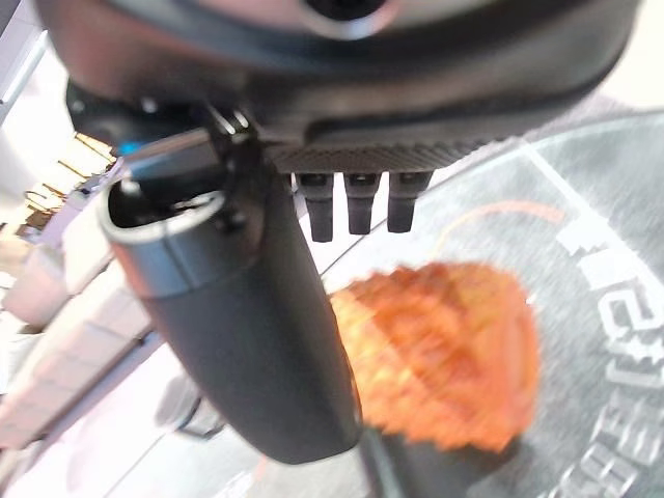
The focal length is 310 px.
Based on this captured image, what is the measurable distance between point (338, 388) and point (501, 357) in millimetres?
80

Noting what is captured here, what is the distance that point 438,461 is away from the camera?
0.170 metres

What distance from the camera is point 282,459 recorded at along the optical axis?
7.6 cm

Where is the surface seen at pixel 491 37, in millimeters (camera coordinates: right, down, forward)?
(20, -27, 38)

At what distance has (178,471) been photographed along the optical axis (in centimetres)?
32.3

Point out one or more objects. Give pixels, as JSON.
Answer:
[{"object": "pineapple", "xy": [441, 354]}]

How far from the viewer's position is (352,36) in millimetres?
38

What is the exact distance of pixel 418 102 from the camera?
0.147ft

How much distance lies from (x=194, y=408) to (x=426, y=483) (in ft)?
0.684

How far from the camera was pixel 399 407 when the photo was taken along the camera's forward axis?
140 mm

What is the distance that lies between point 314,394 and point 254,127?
2.13 inches

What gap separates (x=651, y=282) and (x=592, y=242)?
0.035 metres

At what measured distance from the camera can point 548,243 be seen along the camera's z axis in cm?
19.2

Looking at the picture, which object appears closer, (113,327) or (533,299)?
(533,299)

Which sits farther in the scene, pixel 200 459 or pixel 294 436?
pixel 200 459

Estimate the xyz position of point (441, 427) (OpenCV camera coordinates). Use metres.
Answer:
(0.048, 0.073, 0.135)

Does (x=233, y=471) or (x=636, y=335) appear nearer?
(x=636, y=335)

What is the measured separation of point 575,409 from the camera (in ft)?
0.472
